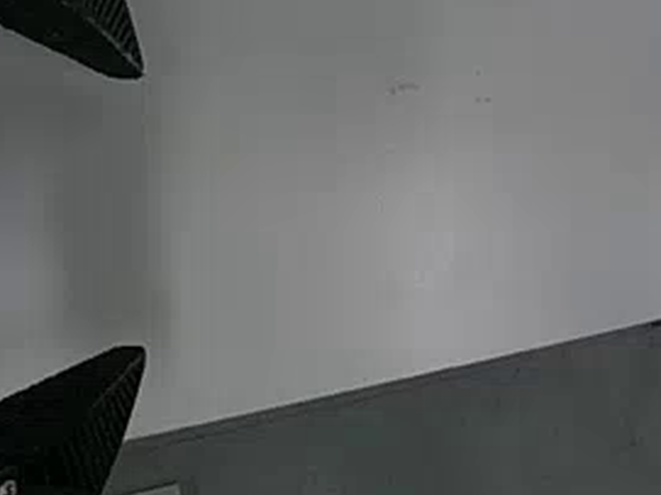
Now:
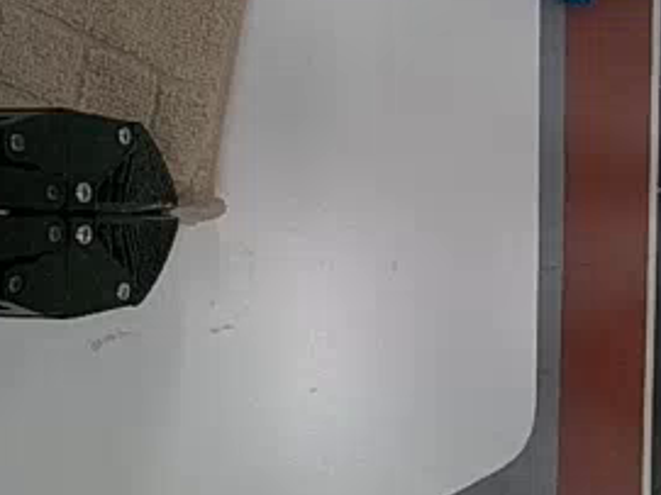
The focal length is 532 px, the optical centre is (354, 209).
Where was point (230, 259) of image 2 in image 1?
[493, 36]
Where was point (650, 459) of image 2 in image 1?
out of view
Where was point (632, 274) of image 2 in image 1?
out of view
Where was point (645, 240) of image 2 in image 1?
out of view
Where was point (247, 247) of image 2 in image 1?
[506, 28]
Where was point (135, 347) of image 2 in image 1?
[420, 101]
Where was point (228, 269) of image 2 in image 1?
[490, 45]
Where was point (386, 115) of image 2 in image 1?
out of view
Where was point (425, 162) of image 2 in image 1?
out of view
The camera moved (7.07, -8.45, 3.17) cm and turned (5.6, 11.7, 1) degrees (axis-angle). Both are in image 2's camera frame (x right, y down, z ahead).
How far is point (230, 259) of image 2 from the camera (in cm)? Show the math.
Same point in image 1: (493, 36)
Lens distortion: small
With the camera's turn undone = (493, 36) rotated by (-5.6, -11.7, -1) degrees = (377, 95)
Shift in y = 95 - 259 = -164 px
Pixels from centre = 95 - 209 = -114 px
Depth = (focal length * move down - pixels from centre * move ahead) / shift = (532 * (-8.45) - (-114) * 3.17) / (-164) = (-4495.4 - (-361.38)) / (-164) = -4134.02 / (-164) = 25.2 cm
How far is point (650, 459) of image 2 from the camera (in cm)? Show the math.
Same point in image 1: out of view, so can't triangulate
Depth by eye ~ 264.2 cm
